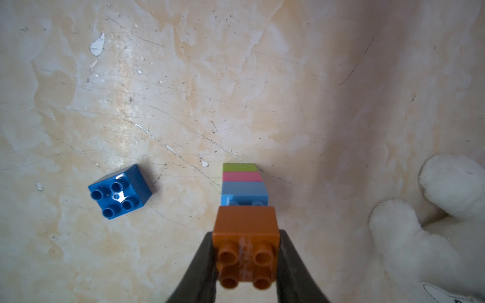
1. How wide does the hand have to open to take the orange brick, in centimetres?
about 3.1 cm
2. What's the distance from my viewpoint to the orange brick, in centimetres?
about 8.1 cm
